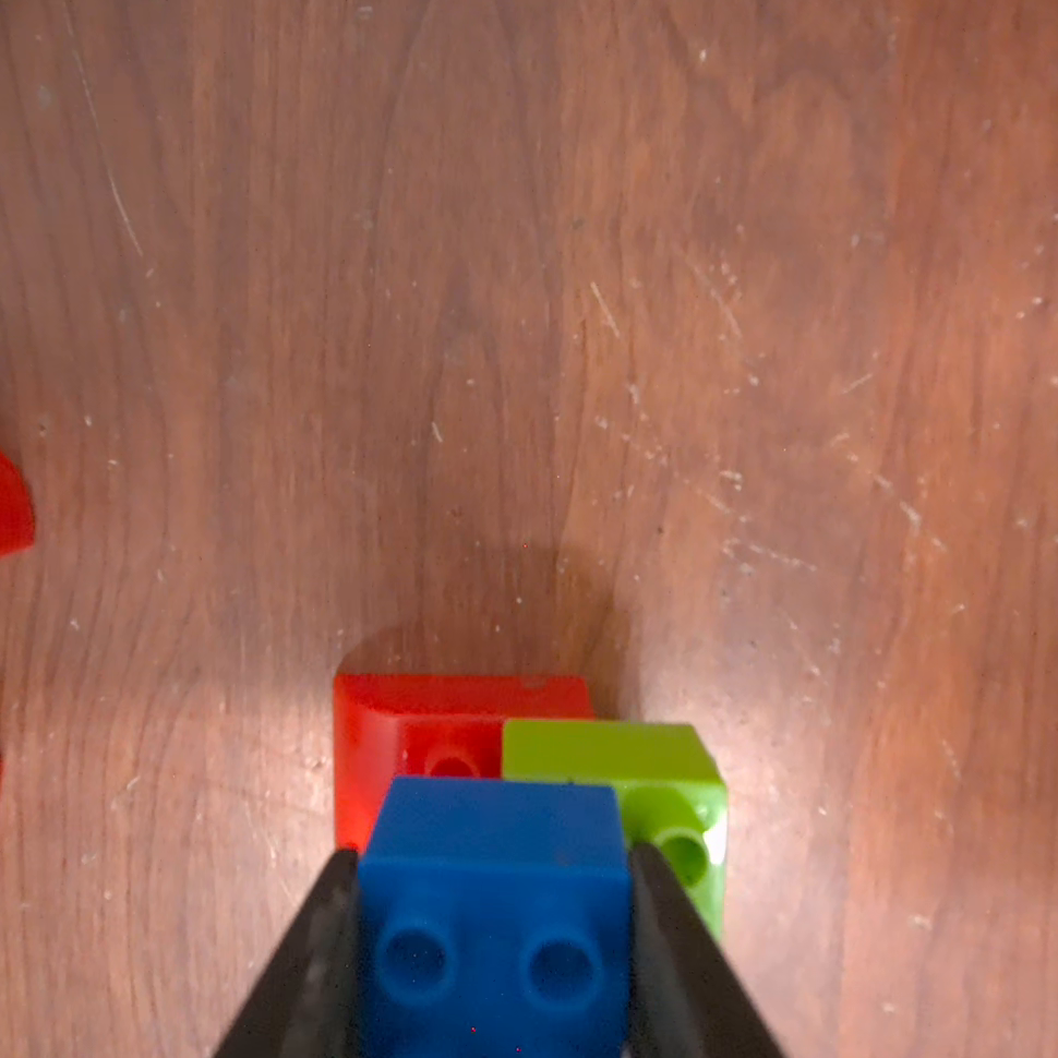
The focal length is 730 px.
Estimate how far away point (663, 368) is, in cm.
13.9
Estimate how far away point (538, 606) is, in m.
0.143
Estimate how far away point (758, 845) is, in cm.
14.7
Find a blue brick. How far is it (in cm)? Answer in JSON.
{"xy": [496, 877], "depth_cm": 7.8}
